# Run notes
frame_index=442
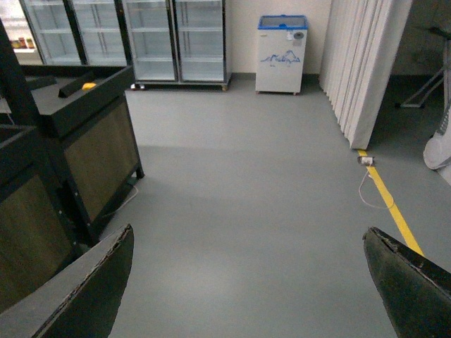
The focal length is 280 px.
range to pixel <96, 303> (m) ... 0.076
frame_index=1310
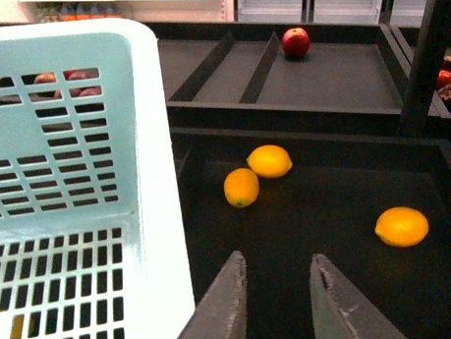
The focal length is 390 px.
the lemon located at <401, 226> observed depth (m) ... 0.633
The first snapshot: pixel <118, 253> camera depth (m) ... 0.085
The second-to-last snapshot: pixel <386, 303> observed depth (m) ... 0.088
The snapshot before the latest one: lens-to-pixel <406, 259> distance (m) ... 0.079
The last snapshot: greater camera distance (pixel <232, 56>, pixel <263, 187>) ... pixel <232, 56>
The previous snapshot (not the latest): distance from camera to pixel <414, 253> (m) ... 0.082
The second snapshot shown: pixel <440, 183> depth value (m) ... 0.756
